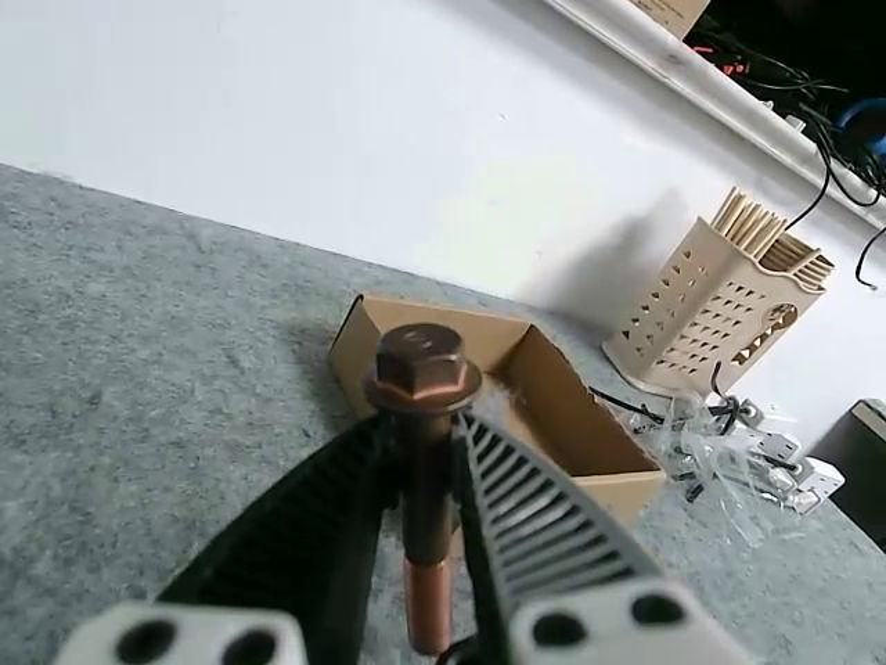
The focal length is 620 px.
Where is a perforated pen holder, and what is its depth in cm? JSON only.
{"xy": [715, 305], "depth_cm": 55.9}
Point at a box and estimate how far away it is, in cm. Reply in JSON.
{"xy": [551, 412], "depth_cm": 44.7}
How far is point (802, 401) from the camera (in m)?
0.935
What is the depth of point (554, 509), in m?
0.097
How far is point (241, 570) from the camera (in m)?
0.087
